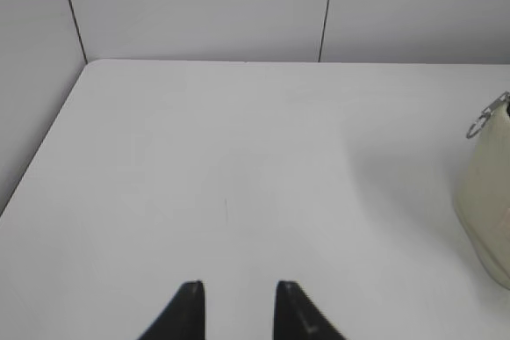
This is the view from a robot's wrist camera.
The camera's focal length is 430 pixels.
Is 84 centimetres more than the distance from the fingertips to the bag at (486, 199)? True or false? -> true
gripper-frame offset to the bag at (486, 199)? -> right 23.2 centimetres, then down 7.3 centimetres, then forward 27.4 centimetres
